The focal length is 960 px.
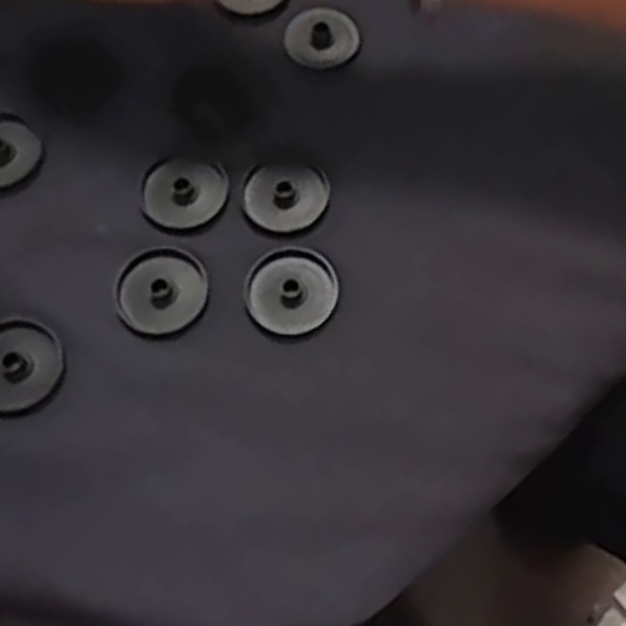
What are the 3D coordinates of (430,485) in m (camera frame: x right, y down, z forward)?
(0.041, 0.060, 0.337)

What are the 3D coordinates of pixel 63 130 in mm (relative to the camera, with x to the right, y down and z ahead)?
(-99, -73, 386)

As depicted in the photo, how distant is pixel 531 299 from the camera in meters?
0.362

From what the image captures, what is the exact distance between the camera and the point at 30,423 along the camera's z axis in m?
0.345

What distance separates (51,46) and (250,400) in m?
0.172

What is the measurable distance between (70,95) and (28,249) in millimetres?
66

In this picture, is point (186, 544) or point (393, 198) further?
point (393, 198)

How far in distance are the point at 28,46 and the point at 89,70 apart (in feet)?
0.094

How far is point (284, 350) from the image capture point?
0.350 metres

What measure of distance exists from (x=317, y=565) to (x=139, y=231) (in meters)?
0.141

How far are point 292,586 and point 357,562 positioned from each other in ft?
0.075

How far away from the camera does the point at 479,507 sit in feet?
1.101

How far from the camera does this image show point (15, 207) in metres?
0.379

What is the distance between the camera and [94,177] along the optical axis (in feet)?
1.247

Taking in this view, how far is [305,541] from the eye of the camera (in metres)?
0.330

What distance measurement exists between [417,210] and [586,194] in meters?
0.068

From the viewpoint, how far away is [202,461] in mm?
339

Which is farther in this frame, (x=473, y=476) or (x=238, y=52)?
(x=238, y=52)

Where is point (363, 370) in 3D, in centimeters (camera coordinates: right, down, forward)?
(1.9, 2.1, 35.0)

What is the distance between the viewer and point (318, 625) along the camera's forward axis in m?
0.320

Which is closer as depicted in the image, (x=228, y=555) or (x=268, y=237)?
(x=228, y=555)
